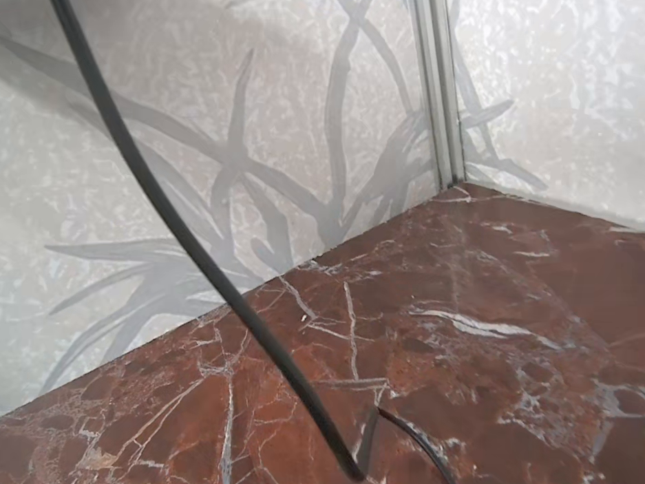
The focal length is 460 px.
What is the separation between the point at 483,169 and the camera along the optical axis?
646 millimetres

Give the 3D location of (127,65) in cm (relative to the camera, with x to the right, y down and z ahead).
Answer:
(-20.5, -17.3, 48.9)

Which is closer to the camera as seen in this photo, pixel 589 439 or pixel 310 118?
pixel 589 439

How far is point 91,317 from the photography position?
53.9 centimetres

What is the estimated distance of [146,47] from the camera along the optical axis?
493 mm

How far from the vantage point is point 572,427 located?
279mm

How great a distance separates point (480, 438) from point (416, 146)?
1.482ft

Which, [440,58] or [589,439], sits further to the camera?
[440,58]

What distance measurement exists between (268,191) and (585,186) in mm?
363

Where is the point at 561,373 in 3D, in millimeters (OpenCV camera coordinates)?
(162, 84, 316)

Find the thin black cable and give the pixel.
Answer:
[121,133]

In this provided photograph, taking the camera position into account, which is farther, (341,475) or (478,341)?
(478,341)

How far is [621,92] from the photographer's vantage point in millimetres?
446

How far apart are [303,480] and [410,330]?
15.1cm

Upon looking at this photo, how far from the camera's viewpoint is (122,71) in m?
0.49

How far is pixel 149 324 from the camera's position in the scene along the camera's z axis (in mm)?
569

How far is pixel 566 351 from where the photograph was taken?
0.33m

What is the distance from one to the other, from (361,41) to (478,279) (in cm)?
32.6
